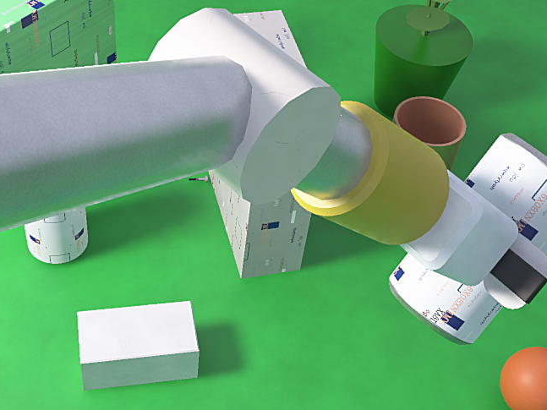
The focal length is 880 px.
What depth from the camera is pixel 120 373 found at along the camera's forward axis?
776 mm

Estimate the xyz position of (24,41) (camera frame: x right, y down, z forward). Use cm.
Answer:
(-22.7, -14.9, 80.1)

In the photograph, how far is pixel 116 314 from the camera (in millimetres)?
788

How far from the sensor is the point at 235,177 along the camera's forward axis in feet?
1.085

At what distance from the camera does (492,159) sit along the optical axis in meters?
0.529

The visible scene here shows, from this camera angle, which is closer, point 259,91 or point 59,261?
point 259,91

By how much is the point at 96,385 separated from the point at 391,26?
0.531 metres

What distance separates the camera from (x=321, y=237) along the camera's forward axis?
3.071ft

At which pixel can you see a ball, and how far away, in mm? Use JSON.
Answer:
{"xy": [538, 384], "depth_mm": 772}

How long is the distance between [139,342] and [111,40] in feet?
1.066

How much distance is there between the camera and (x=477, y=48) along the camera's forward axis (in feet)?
3.883

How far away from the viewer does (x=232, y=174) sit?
332 millimetres

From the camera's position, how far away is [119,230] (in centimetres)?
91.5

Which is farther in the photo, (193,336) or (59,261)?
(59,261)

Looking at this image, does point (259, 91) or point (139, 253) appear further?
point (139, 253)

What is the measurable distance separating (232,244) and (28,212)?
0.670 meters

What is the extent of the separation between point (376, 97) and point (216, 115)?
79.3 centimetres

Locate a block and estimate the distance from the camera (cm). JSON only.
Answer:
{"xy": [138, 345], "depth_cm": 76.9}

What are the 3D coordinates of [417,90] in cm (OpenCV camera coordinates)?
(16.6, -13.2, 102.2)
